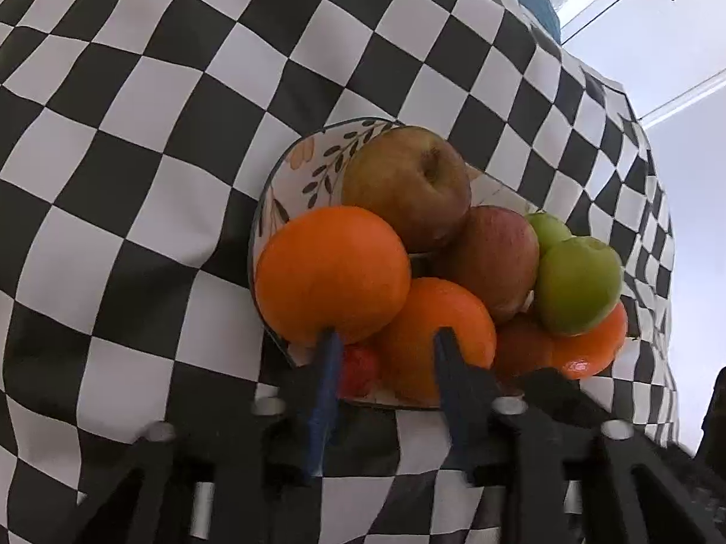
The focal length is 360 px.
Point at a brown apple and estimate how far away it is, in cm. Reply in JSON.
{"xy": [406, 177], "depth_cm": 16.0}
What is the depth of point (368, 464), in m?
0.16
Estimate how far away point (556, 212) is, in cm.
29.8
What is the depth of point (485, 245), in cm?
18.0
